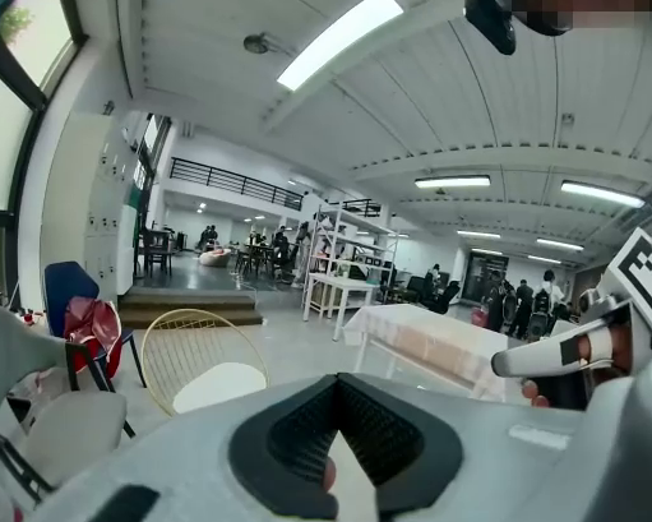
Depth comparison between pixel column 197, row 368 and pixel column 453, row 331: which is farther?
Pixel column 197, row 368.

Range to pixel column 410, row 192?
4.10 metres.

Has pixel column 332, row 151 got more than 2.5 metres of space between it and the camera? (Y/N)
Y.

